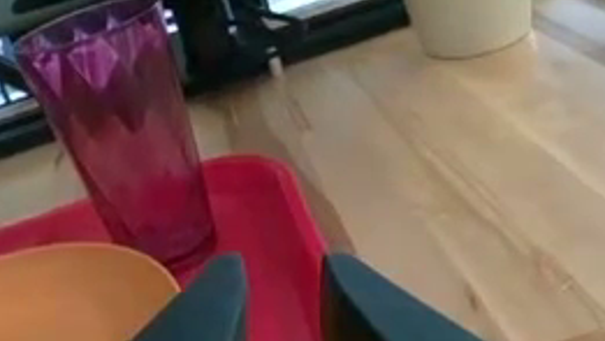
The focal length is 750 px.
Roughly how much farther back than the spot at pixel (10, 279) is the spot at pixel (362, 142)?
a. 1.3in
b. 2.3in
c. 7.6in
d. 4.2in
d.
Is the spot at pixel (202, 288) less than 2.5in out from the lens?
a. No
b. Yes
a.
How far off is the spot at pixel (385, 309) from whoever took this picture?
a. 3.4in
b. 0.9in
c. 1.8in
a.
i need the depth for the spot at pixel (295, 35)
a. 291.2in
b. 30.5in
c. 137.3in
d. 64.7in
b.
